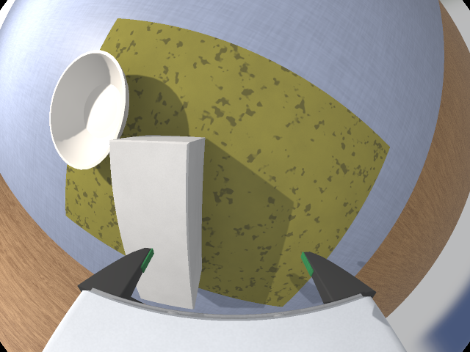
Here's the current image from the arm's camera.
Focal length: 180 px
[request] teleop check: sideways distance from claw to the bowl at (89, 108)? Measure in cm.
[reply] Left by 16.2 cm
[request] am I lined up on the block at (161, 211) to within 3 cm
Return a boolean.
[reply] False
[request] In the wrist-mounted camera's frame, is an up or a down shift needed to point at the bowl at (89, 108)?
[reply] Up
[request] On which side, left or right, of the fingers is the surface at (357, 135)?
[reply] Right
[request] Of the surface at (221, 75) and the surface at (200, 41), which is nearer to your fingertips?
[reply] The surface at (221, 75)
[request] In the wrist image, what vertical offset does the surface at (357, 135) have from the end effector's pointing axis? Measure in cm.
[reply] Up by 6.9 cm
